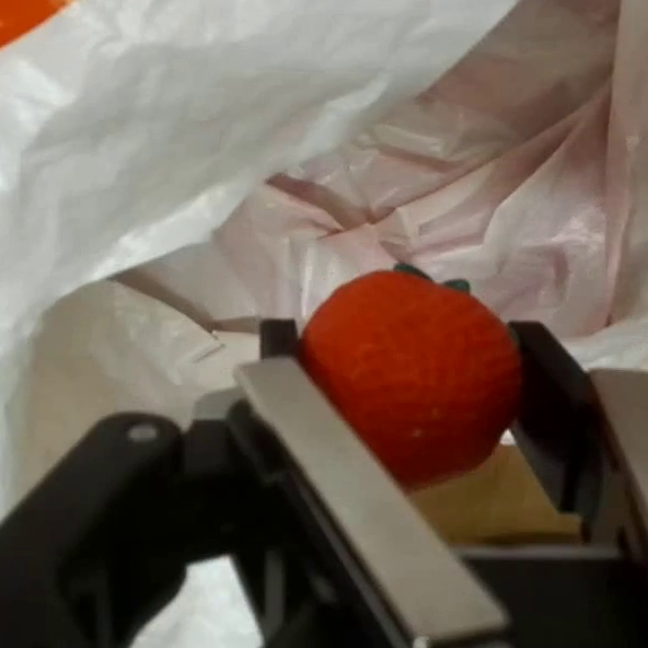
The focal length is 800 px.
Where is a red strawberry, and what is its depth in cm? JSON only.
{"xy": [414, 385], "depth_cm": 13.5}
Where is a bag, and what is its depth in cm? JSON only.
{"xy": [496, 220], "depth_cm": 26.5}
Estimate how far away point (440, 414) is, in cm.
13.4
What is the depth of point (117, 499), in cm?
10.0
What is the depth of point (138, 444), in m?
0.111
